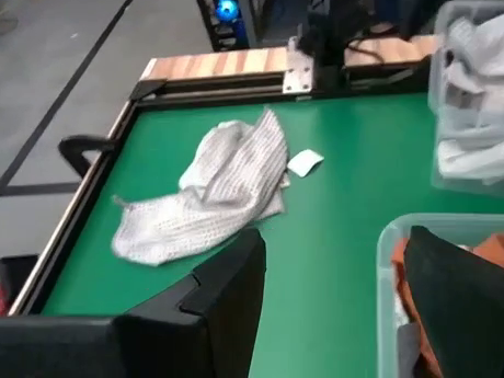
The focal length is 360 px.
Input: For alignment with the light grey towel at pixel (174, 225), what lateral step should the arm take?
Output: 0.182 m to the left
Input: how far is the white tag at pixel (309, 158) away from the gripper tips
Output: 0.439 m
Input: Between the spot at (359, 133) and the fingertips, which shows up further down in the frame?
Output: the fingertips
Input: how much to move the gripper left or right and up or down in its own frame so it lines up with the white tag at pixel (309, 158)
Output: 0.001 m to the right; 0.093 m down
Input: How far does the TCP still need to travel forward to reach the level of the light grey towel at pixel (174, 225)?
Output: 0.334 m
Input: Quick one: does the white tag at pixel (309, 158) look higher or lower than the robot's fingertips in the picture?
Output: higher
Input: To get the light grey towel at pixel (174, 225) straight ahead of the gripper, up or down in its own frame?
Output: down
